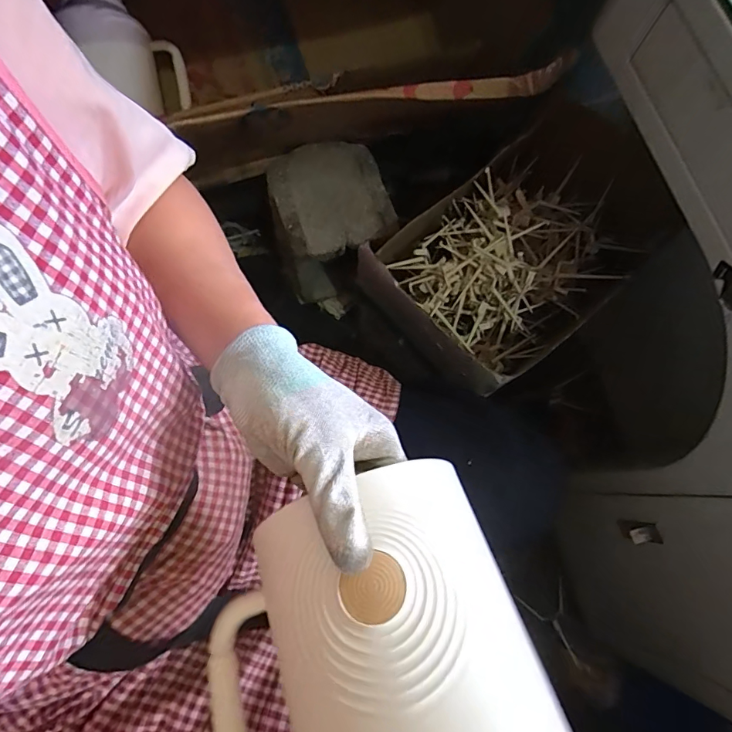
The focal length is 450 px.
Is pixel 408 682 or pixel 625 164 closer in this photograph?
pixel 408 682

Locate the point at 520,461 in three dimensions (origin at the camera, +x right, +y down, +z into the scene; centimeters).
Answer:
(35.1, 21.7, 101.9)

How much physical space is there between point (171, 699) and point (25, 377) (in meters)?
0.308

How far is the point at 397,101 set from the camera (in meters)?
0.602

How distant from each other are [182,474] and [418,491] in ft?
0.525

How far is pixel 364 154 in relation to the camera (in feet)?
2.524

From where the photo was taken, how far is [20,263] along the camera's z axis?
0.574 ft

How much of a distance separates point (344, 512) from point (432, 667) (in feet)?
0.252

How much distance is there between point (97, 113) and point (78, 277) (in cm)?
11.1

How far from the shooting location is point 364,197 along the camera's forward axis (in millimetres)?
757

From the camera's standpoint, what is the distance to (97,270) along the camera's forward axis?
21.2cm

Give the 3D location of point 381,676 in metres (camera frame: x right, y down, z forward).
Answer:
(0.007, 0.138, 0.199)

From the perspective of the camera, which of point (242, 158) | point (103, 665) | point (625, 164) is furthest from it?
point (242, 158)

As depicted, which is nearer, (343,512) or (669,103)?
(343,512)

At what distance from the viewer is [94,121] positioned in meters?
0.247

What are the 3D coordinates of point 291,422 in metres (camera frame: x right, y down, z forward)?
(-0.039, 0.030, 0.234)

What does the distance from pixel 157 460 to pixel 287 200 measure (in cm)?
56.4

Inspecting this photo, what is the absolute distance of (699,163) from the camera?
401 mm

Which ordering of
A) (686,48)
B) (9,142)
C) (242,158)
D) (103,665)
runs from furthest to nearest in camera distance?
(242,158) → (686,48) → (103,665) → (9,142)

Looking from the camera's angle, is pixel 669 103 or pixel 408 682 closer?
pixel 408 682

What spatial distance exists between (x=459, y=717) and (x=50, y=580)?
0.193 metres

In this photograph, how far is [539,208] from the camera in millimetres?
690

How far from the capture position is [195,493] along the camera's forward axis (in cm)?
33.4
